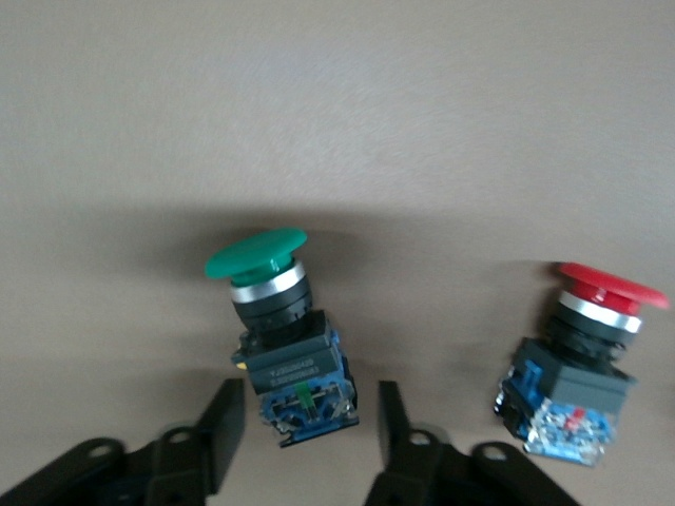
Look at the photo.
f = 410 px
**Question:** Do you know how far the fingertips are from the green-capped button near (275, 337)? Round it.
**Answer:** 3 cm

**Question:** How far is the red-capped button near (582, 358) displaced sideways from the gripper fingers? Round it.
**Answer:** right: 11 cm

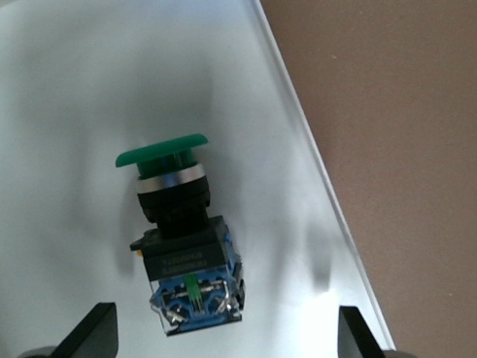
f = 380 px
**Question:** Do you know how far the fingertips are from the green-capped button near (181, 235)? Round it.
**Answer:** 4 cm

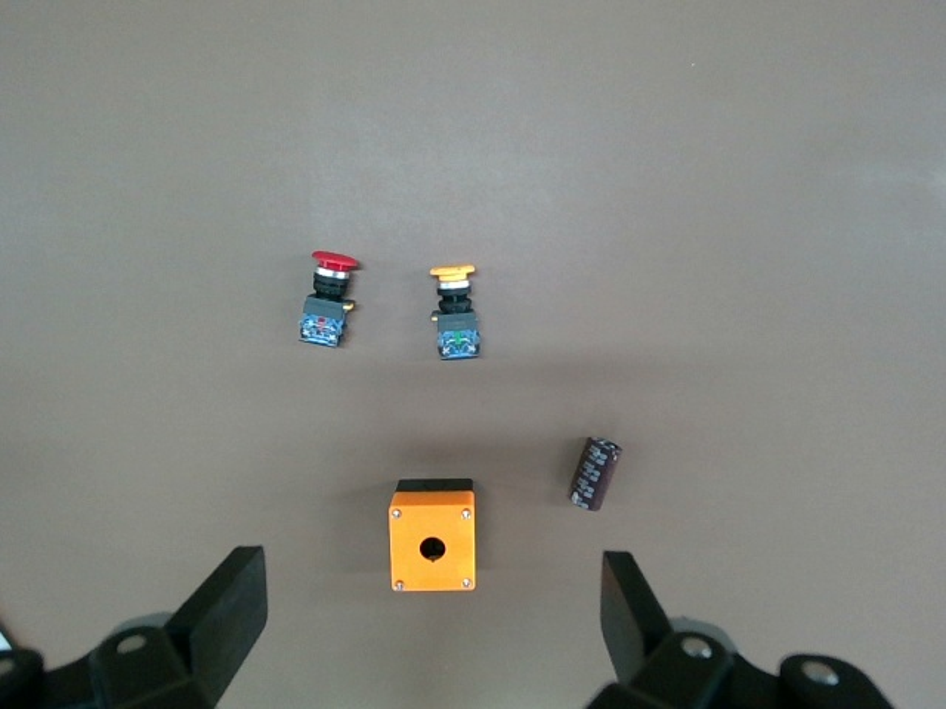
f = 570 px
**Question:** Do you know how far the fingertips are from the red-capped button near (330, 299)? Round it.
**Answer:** 37 cm

